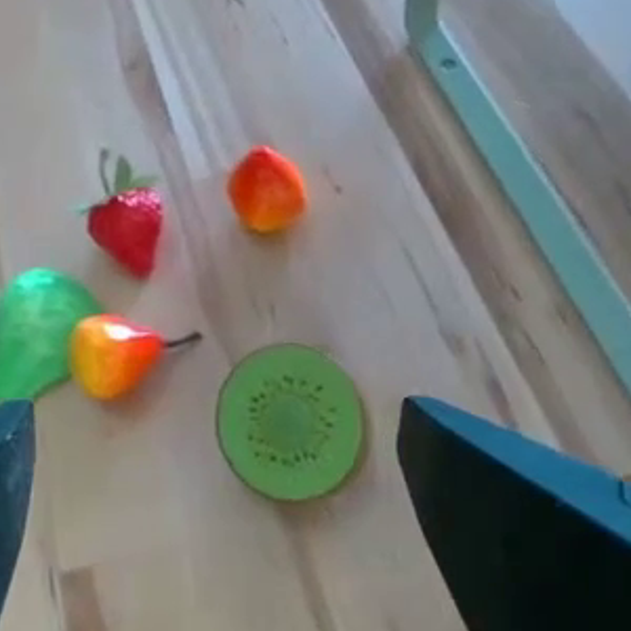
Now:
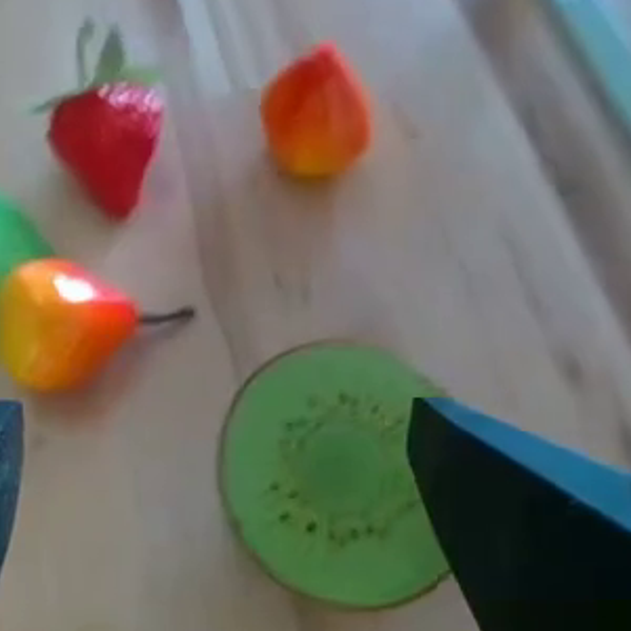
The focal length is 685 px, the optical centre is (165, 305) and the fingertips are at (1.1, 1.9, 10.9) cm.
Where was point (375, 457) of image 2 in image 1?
[304, 412]
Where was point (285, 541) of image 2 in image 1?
[259, 469]
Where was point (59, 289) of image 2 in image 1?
[108, 332]
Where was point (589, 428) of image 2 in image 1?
[468, 381]
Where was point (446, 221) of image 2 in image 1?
[365, 251]
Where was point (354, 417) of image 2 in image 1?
[292, 389]
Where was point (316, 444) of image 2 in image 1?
[271, 409]
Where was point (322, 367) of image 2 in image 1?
[273, 360]
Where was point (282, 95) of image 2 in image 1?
[241, 182]
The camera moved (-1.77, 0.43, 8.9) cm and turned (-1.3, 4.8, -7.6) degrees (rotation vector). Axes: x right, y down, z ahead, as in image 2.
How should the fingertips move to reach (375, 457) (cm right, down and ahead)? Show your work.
Same point in image 1: (304, 412)
Lens distortion: small
Without the rotation = (304, 412) rotated by (1.3, -4.8, 7.6) degrees = (231, 408)
Shift in x = 231 − 375 = -144 px
Pixels from centre = 231 − 165 = 66 px
Depth = (focal length × move right − pixels from centre × move ahead) / shift = (685 × (-1.77) − 66 × 8.9) / (-144) = (-1212.45 − 587.4) / (-144) = -1799.85 / (-144) = 12.5 cm
Right of the camera = (x − centre x) × depth / focal length = (375 − 165) × 12.5 / 685 = 3.8 cm
Down from the camera = (y − centre y) × depth / focal length = (457 − 305) × 12.5 / 685 = 2.8 cm
From the fingertips = (right, down, depth) − fingertips = (3.8, 2.8, 12.5) − (1.1, 1.9, 10.9) = (2.7, 0.9, 1.6) cm
If I closed now, would that point be between the fingertips? maybe
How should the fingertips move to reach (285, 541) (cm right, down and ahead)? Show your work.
Same point in image 1: (259, 469)
Lens distortion: small
Without the rotation = (259, 469) rotated by (1.3, -4.8, 7.6) degrees = (180, 459)
Shift in x = 180 − 285 = -105 px
Pixels from centre = 180 − 165 = 15 px
Depth = (focal length × move right − pixels from centre × move ahead) / shift = (685 × (-1.77) − 15 × 8.9) / (-105) = (-1212.45 − 133.5) / (-105) = -1345.95 / (-105) = 12.8 cm
Right of the camera = (x − centre x) × depth / focal length = (285 − 165) × 12.8 / 685 = 2.2 cm
Down from the camera = (y − centre y) × depth / focal length = (541 − 305) × 12.8 / 685 = 4.4 cm
From the fingertips = (right, down, depth) − fingertips = (2.2, 4.4, 12.8) − (1.1, 1.9, 10.9) = (1.1, 2.5, 1.9) cm
If I closed now, would that point be between the fingertips? no
